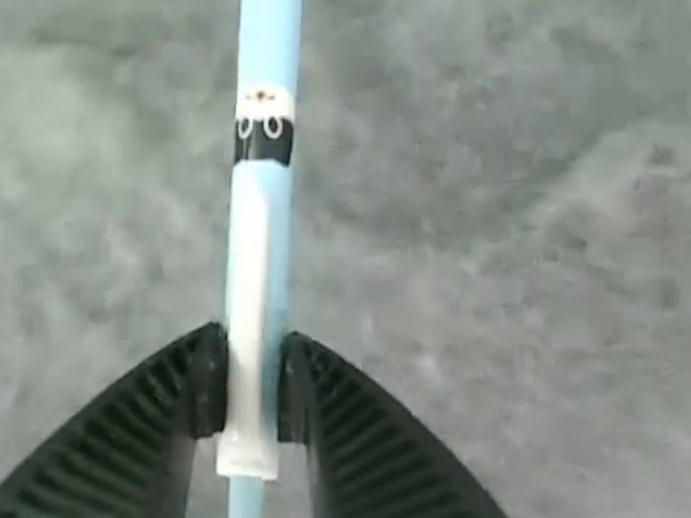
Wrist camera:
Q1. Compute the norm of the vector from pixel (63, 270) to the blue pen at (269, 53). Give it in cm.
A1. 9.4 cm

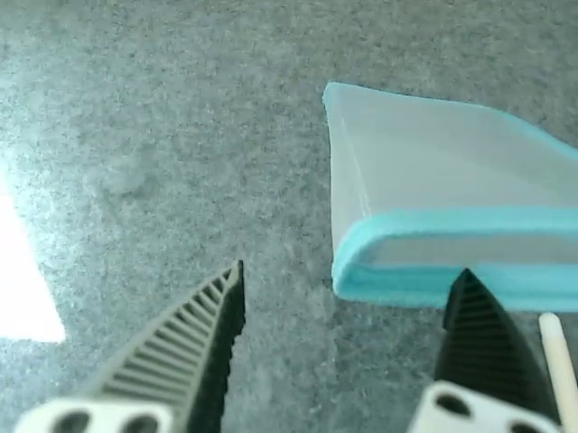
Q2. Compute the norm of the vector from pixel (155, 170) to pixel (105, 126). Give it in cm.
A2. 5.2 cm

